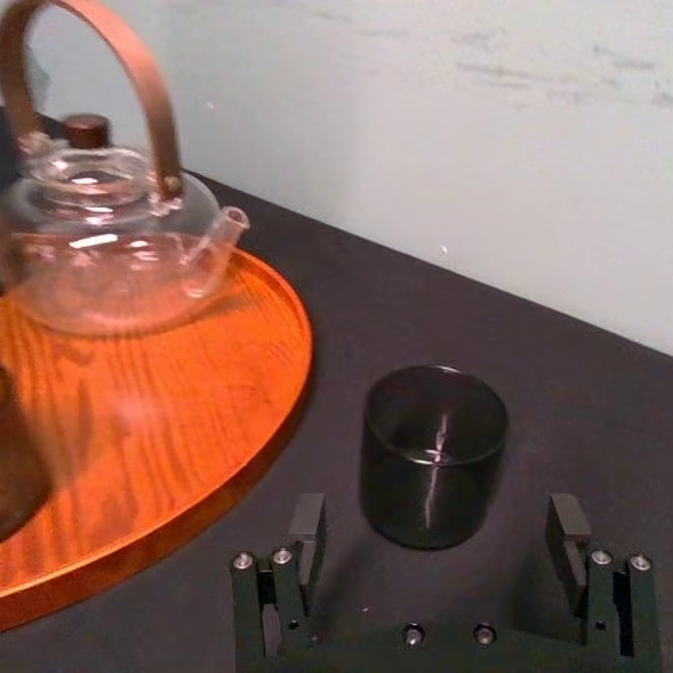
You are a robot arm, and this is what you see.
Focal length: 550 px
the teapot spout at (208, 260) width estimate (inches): 0.9
